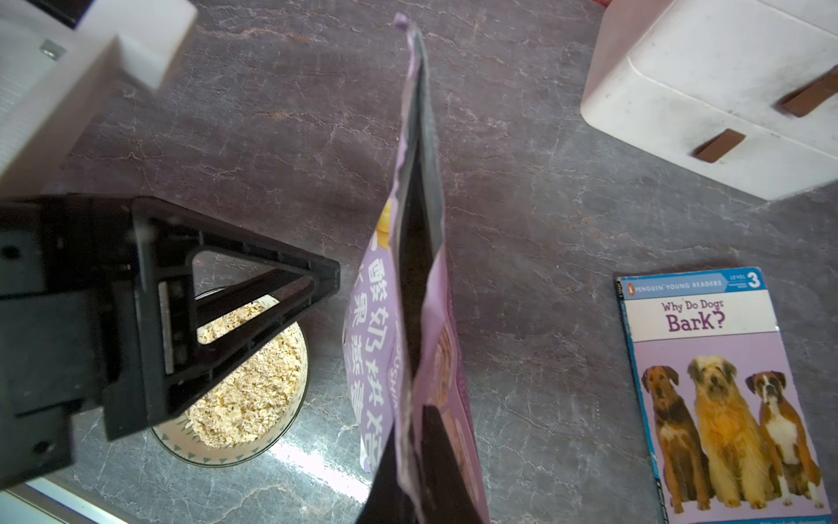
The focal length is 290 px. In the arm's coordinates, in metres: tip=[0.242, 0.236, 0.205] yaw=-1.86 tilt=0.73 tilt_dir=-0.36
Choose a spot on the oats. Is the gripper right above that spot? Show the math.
Oats: at (245, 394)
Where the gripper would land: (401, 369)
Offset right in the picture ~ -0.120 m
Offset up in the picture ~ -0.014 m
Picture right, in the arm's axes = (cos(yaw), sin(yaw)) = (cos(-1.86), sin(-1.86)) = (-0.285, -0.958)
Picture up, in the arm's axes = (-sin(yaw), cos(yaw)) = (0.958, -0.285)
Move = offset right * picture right + offset up * picture up = -0.120 * (-0.285, -0.958) + (-0.014) * (0.958, -0.285) = (0.021, 0.119) m
Target = tip + move = (0.242, 0.236) + (0.021, 0.119) = (0.263, 0.355) m
Length of the move = sqrt(0.021**2 + 0.119**2) = 0.121 m
Lined up (within 0.02 m)? 0.121 >= 0.02, so no
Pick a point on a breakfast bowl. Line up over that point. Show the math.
Breakfast bowl: at (227, 457)
Where the gripper would land: (401, 369)
Offset right in the picture ~ -0.123 m
Offset up in the picture ~ -0.051 m
Picture right, in the arm's axes = (cos(yaw), sin(yaw)) = (cos(-1.86), sin(-1.86)) = (-0.285, -0.958)
Picture up, in the arm's axes = (-sin(yaw), cos(yaw)) = (0.958, -0.285)
Move = offset right * picture right + offset up * picture up = -0.123 * (-0.285, -0.958) + (-0.051) * (0.958, -0.285) = (-0.014, 0.132) m
Target = tip + move = (0.242, 0.236) + (-0.014, 0.132) = (0.228, 0.368) m
Length of the move = sqrt((-0.014)**2 + 0.132**2) = 0.133 m
Already lined up (within 0.02 m)? 0.133 >= 0.02, so no
